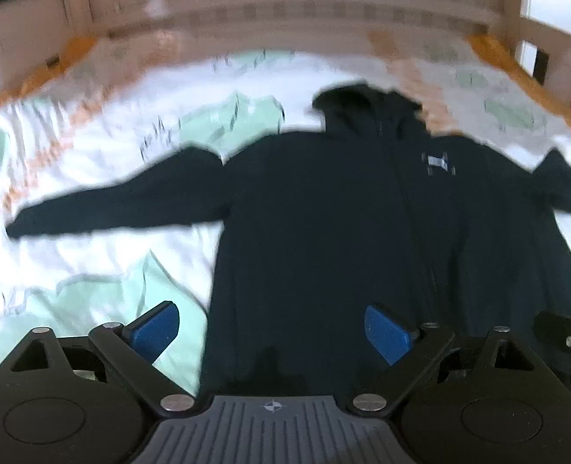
| more distant: the spot at pixel (436,363) or the hoodie near (342,220) | the hoodie near (342,220) |
| camera depth of the spot at pixel (366,171) | 45 cm |
| the spot at pixel (234,8) vs the spot at pixel (402,201) closest | the spot at pixel (402,201) |
| the spot at pixel (77,431) or the spot at pixel (354,9) in front | the spot at pixel (77,431) |
| range the hoodie near (342,220) to the spot at pixel (234,8) | 120 cm |
| the spot at pixel (346,43) z distance from camera | 98 cm |
| 3D dist the spot at pixel (436,363) to the spot at pixel (346,43) | 116 cm |
| Distance (the spot at pixel (354,9), the spot at pixel (402,201)) | 109 cm |
